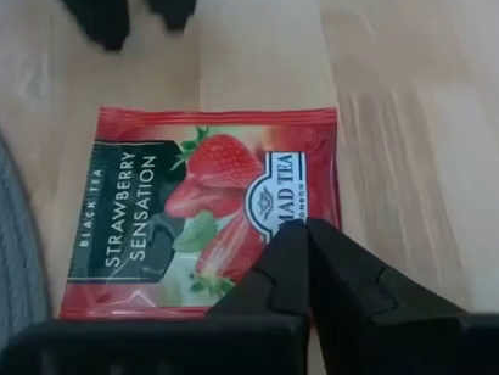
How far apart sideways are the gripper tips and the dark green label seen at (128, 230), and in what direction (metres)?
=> 0.046 m to the left.
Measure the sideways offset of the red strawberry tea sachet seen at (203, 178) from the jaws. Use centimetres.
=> 2.7 cm to the left.
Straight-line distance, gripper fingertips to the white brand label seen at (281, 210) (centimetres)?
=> 1.0 cm.
